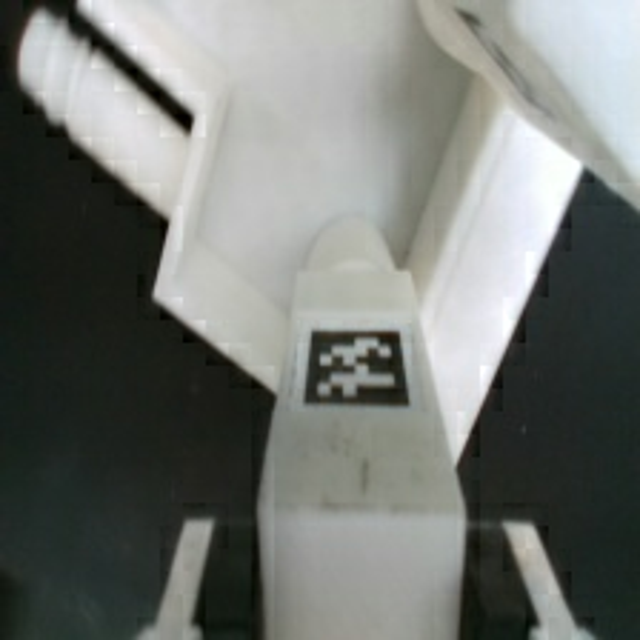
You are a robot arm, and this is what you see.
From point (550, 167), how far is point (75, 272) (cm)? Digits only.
14.8
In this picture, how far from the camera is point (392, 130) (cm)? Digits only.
14.3
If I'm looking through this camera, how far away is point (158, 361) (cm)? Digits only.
16.1
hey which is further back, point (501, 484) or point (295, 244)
point (501, 484)
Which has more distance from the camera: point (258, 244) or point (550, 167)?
point (258, 244)
